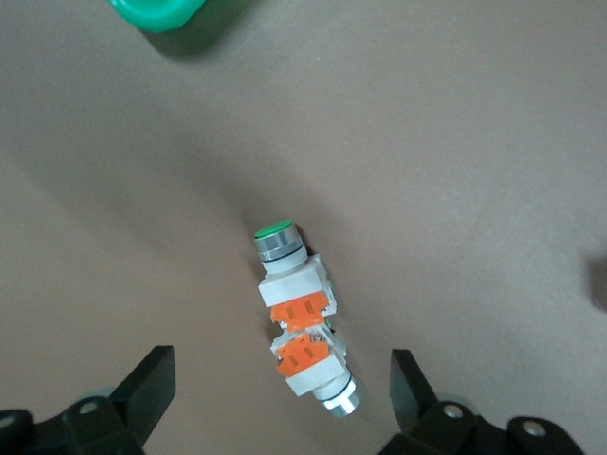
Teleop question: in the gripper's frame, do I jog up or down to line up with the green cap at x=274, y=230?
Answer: It's up in the gripper's frame.
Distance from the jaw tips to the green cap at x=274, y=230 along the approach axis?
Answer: It's 5.4 centimetres.
